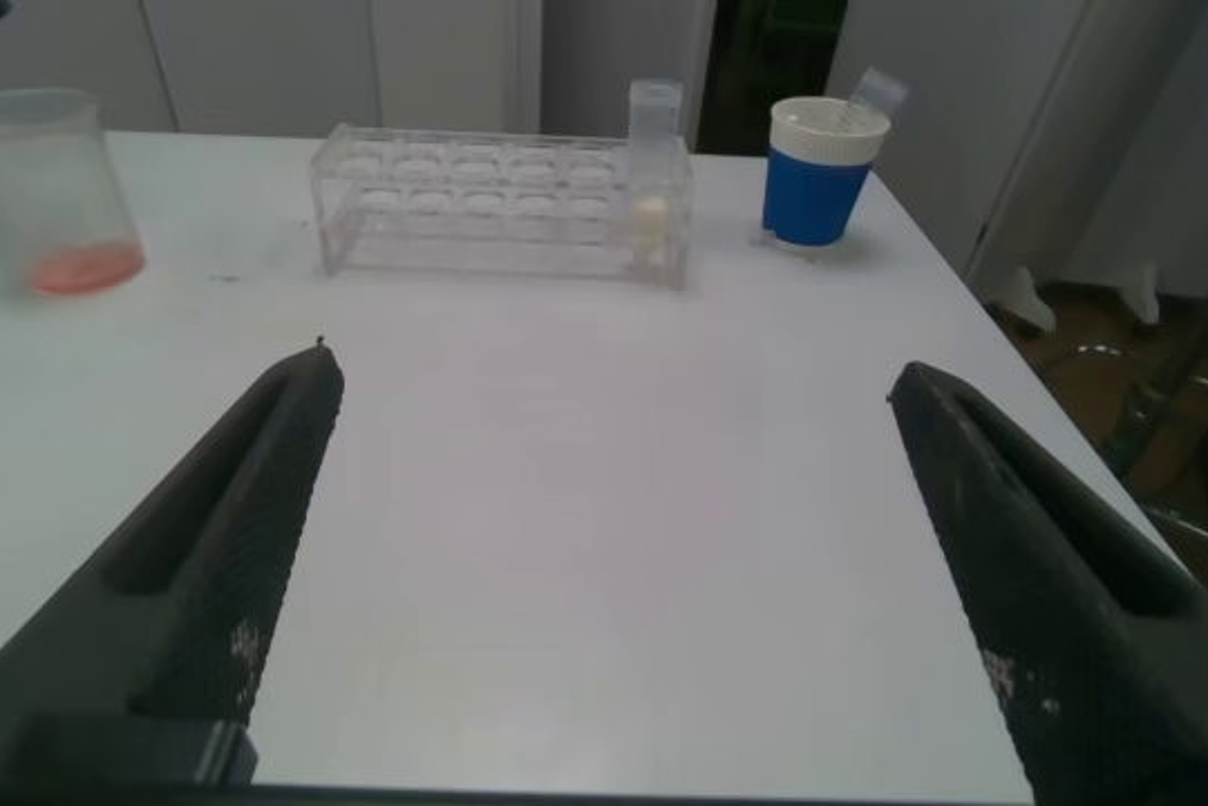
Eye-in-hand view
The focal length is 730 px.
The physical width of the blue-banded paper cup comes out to 6 cm.
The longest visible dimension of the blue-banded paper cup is 10 cm.
